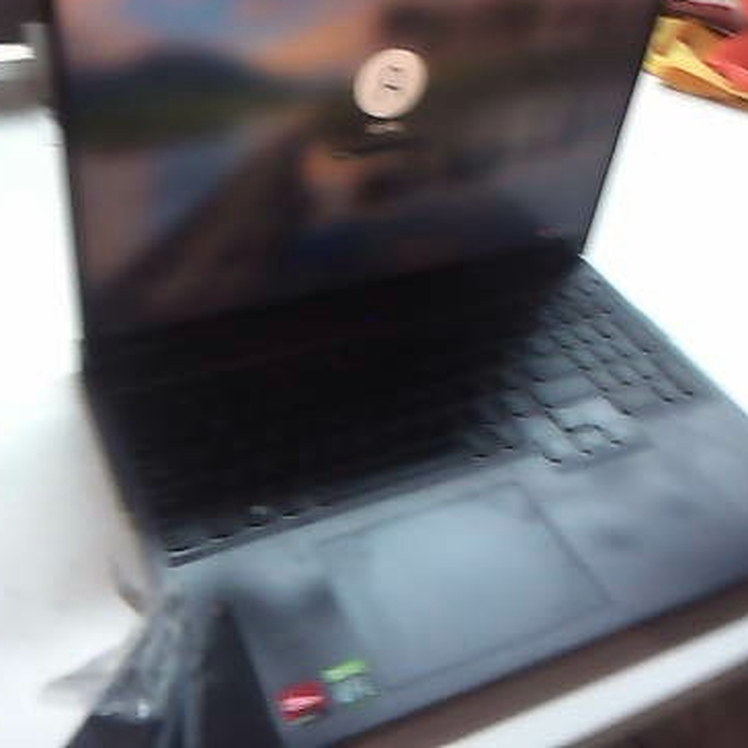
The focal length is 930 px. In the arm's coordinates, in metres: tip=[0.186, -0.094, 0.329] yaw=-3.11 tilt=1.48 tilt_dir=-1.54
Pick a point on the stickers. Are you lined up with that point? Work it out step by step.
Stickers: at (326, 691)
Spot straight below the gripper: below the image
Offset right in the image ≈ 0.039 m
Offset up in the image ≈ 0.168 m
Image right, in the arm's axes = (cos(yaw), sin(yaw)) = (cos(-3.11), sin(-3.11)) = (-1.000, -0.032)
Image up, in the arm's axes = (-sin(yaw), cos(yaw)) = (0.032, -1.000)
Move = offset right × image right + offset up × image up = 0.039 × (-1.000, -0.032) + 0.168 × (0.032, -1.000) = (-0.034, -0.169) m
Goal = tip + move = (0.186, -0.094) + (-0.034, -0.169) = (0.152, -0.263) m
Length of the move = √((-0.034)² + (-0.169)²) = 0.172 m
Lined up (within 0.02 m)? 0.172 ≥ 0.02, so no
